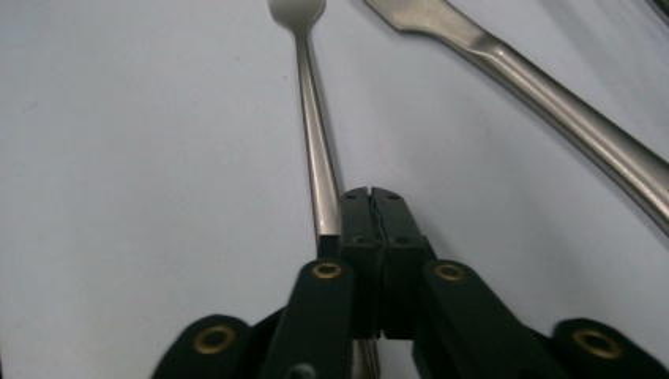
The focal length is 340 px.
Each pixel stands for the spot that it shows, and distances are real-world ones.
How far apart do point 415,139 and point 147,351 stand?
0.376 feet

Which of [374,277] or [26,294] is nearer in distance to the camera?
[374,277]

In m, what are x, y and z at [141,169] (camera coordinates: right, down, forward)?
(-0.073, -0.007, 0.130)

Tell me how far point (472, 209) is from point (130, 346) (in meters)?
0.12

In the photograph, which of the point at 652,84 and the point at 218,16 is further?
the point at 218,16

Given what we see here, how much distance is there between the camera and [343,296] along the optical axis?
6.0 centimetres

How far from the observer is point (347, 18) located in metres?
0.14

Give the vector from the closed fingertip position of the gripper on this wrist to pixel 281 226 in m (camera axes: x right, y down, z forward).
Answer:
(-0.027, 0.006, 0.005)

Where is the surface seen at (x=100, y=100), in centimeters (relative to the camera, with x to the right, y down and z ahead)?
(-9.6, -3.7, 14.0)

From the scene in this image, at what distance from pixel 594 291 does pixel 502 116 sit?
0.199 ft

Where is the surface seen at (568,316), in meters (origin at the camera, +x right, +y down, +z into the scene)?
(0.068, 0.037, 0.099)

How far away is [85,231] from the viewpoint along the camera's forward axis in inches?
4.97

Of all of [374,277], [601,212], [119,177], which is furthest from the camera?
[119,177]

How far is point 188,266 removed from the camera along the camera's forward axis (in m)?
0.12

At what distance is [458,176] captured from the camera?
0.374 ft

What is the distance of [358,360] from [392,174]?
0.06 metres

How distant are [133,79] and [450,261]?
0.14 m

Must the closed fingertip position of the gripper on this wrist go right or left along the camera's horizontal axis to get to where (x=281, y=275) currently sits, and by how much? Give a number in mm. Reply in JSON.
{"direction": "left", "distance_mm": 26}

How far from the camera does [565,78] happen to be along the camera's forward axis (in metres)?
0.12

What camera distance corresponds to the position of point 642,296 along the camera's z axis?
0.322 ft

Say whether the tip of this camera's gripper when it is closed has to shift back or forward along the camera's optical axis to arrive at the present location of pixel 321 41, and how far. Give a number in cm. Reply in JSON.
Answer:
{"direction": "forward", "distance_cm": 2.2}

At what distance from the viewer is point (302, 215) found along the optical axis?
11.7 centimetres

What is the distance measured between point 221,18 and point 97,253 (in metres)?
0.10

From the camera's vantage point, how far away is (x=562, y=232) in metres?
0.10

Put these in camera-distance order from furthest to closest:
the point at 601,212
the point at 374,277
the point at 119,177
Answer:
the point at 119,177, the point at 601,212, the point at 374,277

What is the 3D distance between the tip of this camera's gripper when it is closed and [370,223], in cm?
3.2

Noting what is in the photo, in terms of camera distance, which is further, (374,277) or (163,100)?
(163,100)
